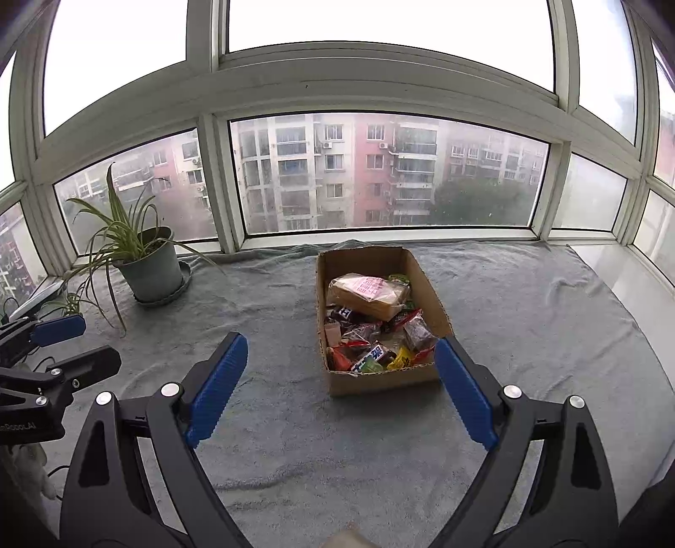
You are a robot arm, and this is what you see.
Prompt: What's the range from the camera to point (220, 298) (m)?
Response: It's roughly 0.462 metres from the lens.

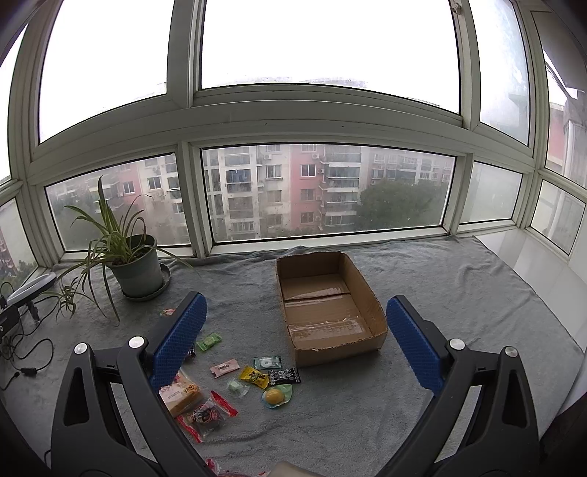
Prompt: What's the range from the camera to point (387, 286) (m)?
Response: It's roughly 0.517 metres from the lens.

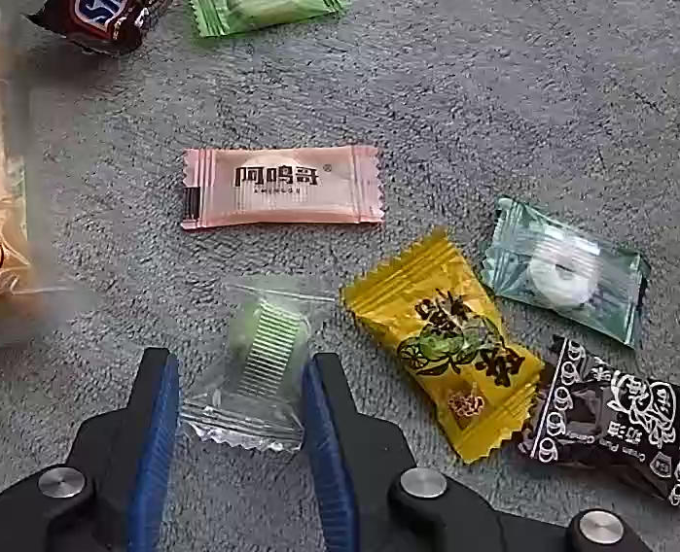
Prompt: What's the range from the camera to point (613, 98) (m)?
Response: It's roughly 0.167 metres from the lens.

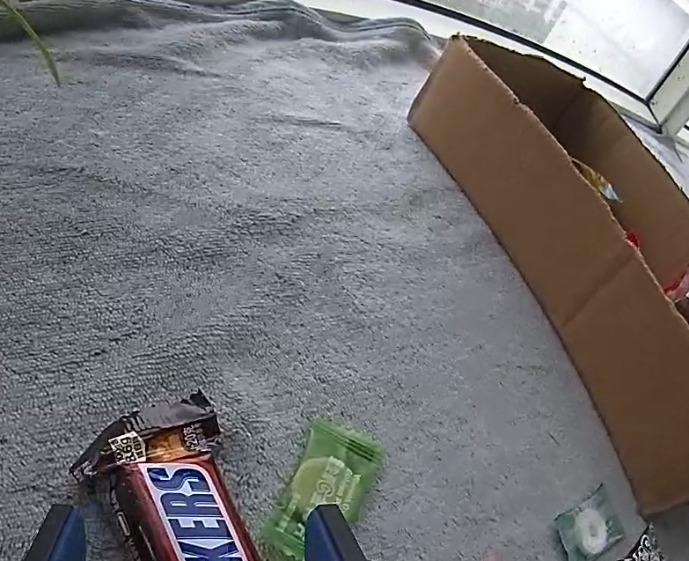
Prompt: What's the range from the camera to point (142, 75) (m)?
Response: It's roughly 0.241 metres from the lens.

